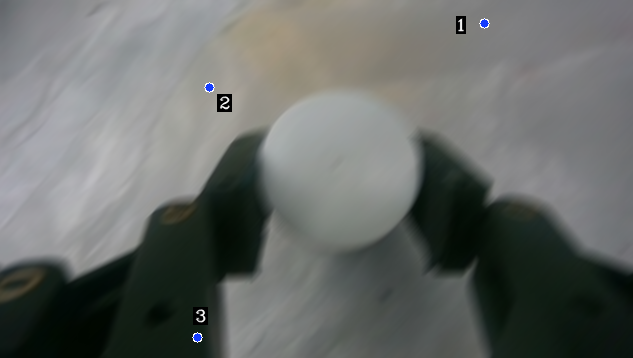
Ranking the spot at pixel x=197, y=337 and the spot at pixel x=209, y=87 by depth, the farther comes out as the spot at pixel x=209, y=87.
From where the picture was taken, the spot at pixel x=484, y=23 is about 169 mm away.
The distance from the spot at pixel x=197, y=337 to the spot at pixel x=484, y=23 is 193 mm.
